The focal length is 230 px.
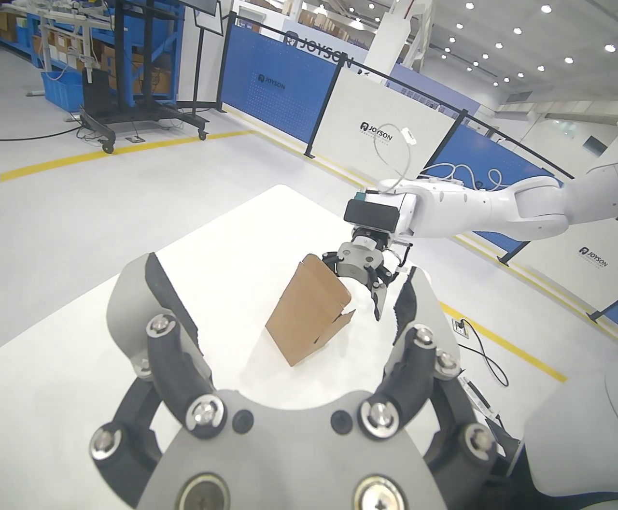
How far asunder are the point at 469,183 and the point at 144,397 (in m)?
3.37

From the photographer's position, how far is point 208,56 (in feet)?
8.99

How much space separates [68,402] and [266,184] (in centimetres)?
210.5

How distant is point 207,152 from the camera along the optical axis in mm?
2213

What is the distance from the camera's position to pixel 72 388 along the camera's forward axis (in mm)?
232

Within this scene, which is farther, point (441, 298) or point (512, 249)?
point (512, 249)

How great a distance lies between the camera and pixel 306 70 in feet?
8.72

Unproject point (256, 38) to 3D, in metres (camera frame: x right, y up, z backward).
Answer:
(-0.479, 2.712, -2.690)

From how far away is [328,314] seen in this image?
0.919ft

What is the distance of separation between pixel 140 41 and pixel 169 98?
0.68m

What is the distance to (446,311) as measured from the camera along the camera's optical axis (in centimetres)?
169.4

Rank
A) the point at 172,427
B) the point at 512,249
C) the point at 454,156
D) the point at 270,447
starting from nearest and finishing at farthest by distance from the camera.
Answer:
the point at 270,447 → the point at 172,427 → the point at 454,156 → the point at 512,249

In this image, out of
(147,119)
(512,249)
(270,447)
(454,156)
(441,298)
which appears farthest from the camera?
(512,249)

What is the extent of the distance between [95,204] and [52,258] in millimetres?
442

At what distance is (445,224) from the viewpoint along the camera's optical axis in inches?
16.65

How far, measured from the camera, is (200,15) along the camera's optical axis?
6.581 feet

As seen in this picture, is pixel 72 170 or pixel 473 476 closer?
pixel 473 476

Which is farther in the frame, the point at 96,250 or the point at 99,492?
the point at 96,250

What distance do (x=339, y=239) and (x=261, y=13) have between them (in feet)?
14.49

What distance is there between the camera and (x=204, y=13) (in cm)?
200.8

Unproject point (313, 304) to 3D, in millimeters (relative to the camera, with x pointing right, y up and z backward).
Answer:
(23, -58, -293)

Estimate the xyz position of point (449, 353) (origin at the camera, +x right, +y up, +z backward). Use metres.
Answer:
(0.056, -0.034, -0.082)

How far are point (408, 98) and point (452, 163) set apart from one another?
866mm
